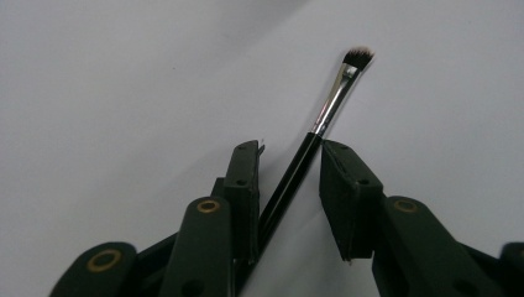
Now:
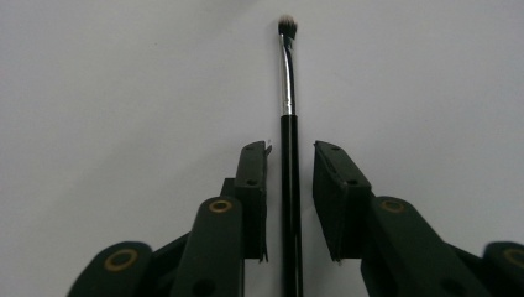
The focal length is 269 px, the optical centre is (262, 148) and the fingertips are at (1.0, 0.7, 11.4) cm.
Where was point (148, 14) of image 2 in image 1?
[165, 35]
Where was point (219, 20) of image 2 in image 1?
[237, 45]
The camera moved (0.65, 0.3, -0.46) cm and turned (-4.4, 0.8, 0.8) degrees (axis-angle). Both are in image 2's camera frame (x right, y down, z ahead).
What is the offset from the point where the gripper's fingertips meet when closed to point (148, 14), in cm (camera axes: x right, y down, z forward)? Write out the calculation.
Match in image 1: (165, 35)
Lens distortion: small, but the parallax is too slight for a reliable depth
Estimated depth ≈ 13.9 cm
Right of the camera = (x - centre x) * depth / focal length = (148 - 262) * 13.9 / 269 = -5.9 cm
Down from the camera = (y - centre y) * depth / focal length = (14 - 148) * 13.9 / 269 = -6.9 cm
Offset = (right, down, depth) - fingertips = (-5.9, -6.9, 13.9) - (1.0, 0.7, 11.4) = (-6.9, -7.6, 2.5) cm
Is that point where the fingertips would close? no
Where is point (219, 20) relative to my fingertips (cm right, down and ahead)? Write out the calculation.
Match in image 1: (237, 45)
Lens distortion: small
With the camera's turn undone = (237, 45) rotated by (4.4, -0.8, -0.8) degrees = (231, 21)
Shift in x = 231 - 219 = 12 px
Pixels from centre = 231 - 262 = -31 px
Depth = (focal length * move right - pixels from centre * move ahead) / shift = (269 * 0.65 - (-31) * (-0.46)) / 12 = (174.85 - 14.26) / 12 = 160.59 / 12 = 13.4 cm
Right of the camera = (x - centre x) * depth / focal length = (219 - 262) * 13.4 / 269 = -2.1 cm
Down from the camera = (y - centre y) * depth / focal length = (20 - 148) * 13.4 / 269 = -6.4 cm
Offset = (right, down, depth) - fingertips = (-2.1, -6.4, 13.4) - (1.0, 0.7, 11.4) = (-3.1, -7.1, 2.0) cm
Is that point where the fingertips would close? no
